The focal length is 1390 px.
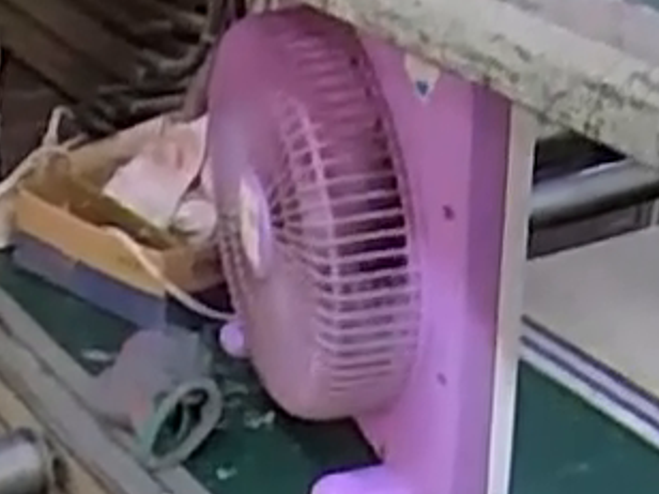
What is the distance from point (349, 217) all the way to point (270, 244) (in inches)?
3.38

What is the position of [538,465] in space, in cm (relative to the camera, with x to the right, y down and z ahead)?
(14.4, 15.1, 95.4)

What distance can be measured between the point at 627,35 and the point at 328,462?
0.451 metres

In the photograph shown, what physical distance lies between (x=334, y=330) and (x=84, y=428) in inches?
8.72

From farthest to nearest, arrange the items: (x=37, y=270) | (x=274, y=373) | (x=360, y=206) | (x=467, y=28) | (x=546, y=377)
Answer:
(x=37, y=270) → (x=546, y=377) → (x=274, y=373) → (x=360, y=206) → (x=467, y=28)

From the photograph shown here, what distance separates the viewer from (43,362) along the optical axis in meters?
1.026

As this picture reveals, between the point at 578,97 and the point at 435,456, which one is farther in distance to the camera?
the point at 435,456

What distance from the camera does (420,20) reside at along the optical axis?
623 mm

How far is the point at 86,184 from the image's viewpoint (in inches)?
45.65

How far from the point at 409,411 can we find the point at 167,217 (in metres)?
0.379

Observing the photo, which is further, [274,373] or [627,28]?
[274,373]

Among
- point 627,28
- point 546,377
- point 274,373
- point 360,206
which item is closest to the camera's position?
point 627,28

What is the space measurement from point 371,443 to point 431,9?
0.382 metres

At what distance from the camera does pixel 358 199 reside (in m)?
0.795

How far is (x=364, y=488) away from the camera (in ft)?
2.852

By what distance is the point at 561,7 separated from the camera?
549 millimetres

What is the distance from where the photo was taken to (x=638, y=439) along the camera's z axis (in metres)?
0.991

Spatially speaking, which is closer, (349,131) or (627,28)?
(627,28)

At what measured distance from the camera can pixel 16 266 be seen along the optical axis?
1.143 metres

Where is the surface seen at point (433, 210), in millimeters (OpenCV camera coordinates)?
(58, -20, 772)

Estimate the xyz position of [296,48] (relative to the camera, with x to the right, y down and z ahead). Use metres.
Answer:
(-0.020, -0.121, 0.848)

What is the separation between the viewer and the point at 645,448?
3.242 feet

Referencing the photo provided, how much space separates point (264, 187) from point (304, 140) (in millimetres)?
77
